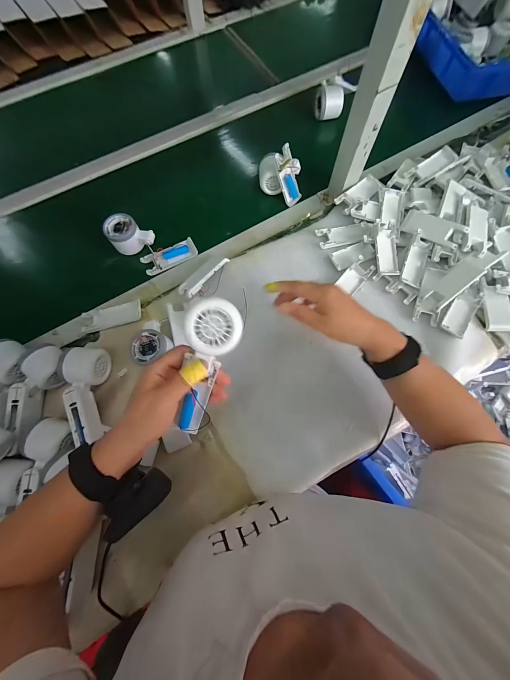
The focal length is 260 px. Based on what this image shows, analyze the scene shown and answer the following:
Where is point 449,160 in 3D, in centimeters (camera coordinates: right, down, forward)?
(38.3, -35.3, 50.6)

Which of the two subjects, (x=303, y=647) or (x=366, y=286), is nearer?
(x=303, y=647)

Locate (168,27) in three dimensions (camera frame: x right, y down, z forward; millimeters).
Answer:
(-228, -823, 679)

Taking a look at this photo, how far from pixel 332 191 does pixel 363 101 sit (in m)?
0.149

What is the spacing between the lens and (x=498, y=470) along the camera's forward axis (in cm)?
25.1

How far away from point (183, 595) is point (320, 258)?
0.497m

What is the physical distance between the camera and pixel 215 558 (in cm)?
24.8

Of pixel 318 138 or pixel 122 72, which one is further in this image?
pixel 122 72

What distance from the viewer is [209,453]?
399 millimetres

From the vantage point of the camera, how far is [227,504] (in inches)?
14.83

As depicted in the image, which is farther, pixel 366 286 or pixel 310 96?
pixel 310 96

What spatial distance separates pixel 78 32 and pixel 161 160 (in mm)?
514

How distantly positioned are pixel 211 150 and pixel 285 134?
227 mm

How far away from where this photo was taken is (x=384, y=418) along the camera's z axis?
400mm

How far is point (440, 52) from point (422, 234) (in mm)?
480

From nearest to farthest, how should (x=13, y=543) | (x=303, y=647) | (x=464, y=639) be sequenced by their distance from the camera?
(x=303, y=647) < (x=464, y=639) < (x=13, y=543)

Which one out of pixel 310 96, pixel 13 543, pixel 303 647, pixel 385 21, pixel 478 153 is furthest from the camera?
pixel 310 96

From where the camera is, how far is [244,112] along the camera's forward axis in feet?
2.010

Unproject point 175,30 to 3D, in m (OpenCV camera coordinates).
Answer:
(-0.211, -0.823, 0.683)

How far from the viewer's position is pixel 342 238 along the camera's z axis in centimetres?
49.5

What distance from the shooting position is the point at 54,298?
31.50 inches

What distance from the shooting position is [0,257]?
0.617m

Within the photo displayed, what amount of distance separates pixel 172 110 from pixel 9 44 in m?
0.383
